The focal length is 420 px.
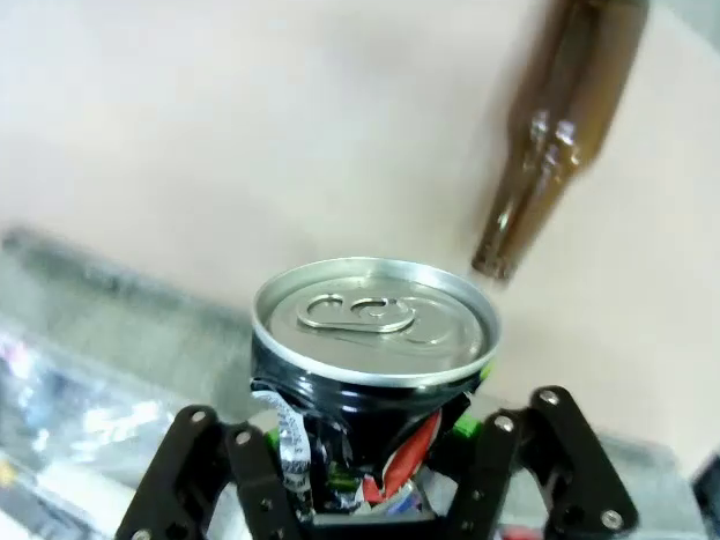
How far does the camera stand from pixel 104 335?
0.715 ft

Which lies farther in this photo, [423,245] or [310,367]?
[423,245]

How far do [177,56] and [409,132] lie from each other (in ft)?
0.497

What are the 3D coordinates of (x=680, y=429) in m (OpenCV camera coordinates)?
(0.311, 0.153, 0.302)

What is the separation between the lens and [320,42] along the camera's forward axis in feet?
0.704

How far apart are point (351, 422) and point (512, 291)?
0.630ft

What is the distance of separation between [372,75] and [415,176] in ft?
0.209

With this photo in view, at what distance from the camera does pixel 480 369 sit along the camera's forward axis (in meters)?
0.112

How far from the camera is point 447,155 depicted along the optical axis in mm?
235

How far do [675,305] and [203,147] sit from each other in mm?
354

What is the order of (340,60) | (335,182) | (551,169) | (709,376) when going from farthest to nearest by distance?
(709,376)
(335,182)
(340,60)
(551,169)

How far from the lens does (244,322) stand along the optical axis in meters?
0.284

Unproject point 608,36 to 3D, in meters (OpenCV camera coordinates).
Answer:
(0.122, -0.116, 0.159)

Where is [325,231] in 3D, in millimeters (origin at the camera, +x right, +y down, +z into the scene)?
(-21, -24, 259)

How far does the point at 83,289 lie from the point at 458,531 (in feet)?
0.910

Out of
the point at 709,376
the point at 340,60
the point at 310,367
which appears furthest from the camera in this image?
the point at 709,376

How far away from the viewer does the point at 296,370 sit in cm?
10.7

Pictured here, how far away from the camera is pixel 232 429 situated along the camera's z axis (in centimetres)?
11.4

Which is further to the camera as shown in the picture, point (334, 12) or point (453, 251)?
point (453, 251)

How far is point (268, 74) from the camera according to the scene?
0.223m

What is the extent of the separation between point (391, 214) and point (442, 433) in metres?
0.161

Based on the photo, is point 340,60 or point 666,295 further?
point 666,295

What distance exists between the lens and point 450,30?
0.207 m
